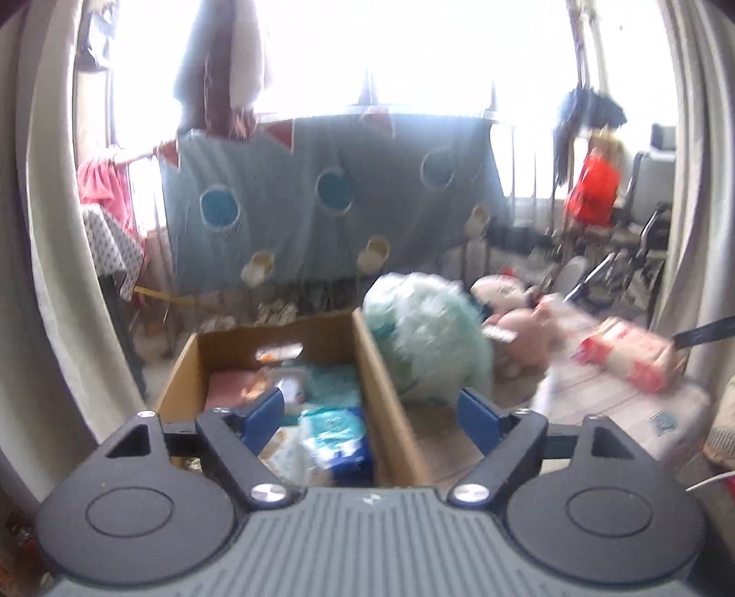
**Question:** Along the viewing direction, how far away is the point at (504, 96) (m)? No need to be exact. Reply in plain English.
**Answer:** Close to 1.7 metres.

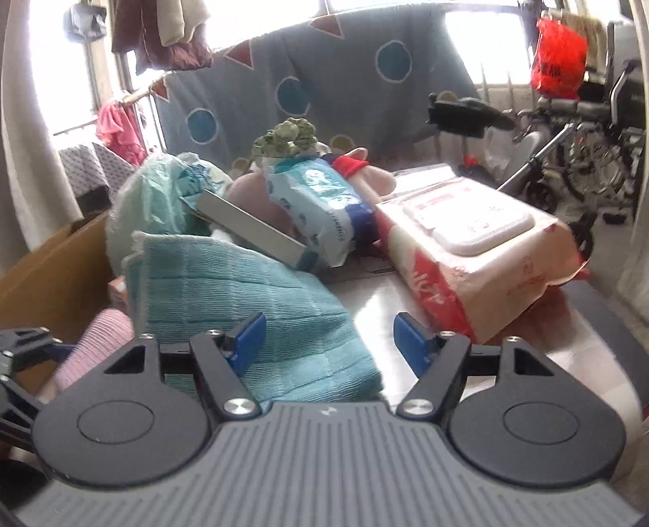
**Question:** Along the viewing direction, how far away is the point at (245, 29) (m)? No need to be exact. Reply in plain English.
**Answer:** Close to 1.4 metres.

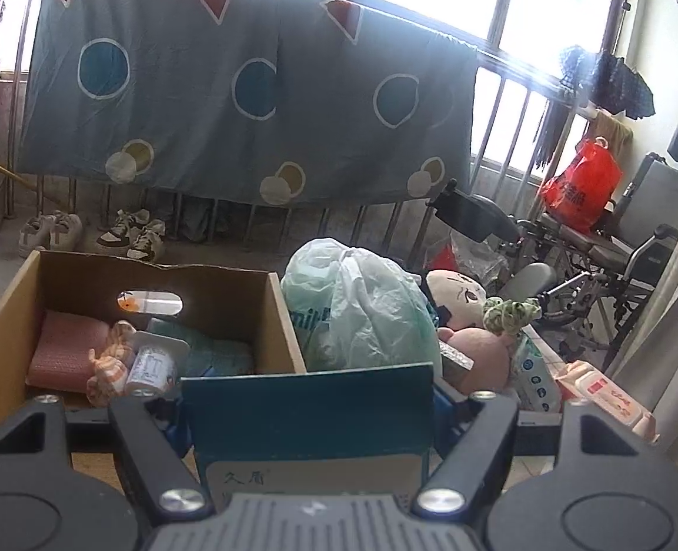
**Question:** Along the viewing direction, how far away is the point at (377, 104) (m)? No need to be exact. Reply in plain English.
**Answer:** Close to 1.6 metres.

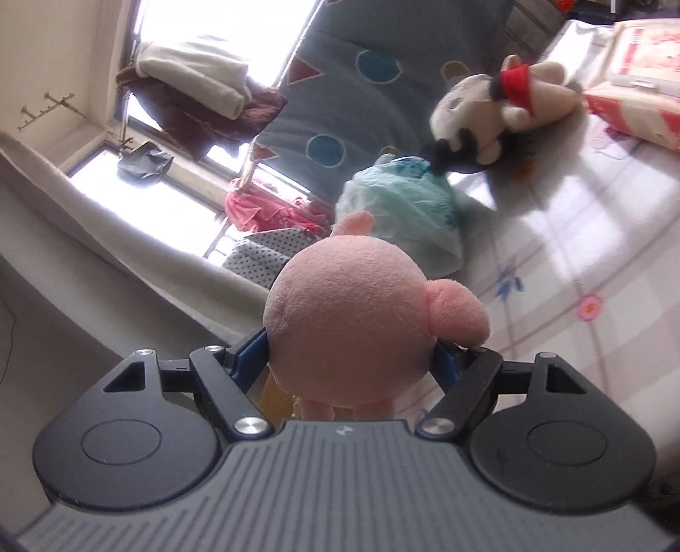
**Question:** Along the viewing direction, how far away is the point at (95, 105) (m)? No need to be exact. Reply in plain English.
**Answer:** Close to 1.8 metres.

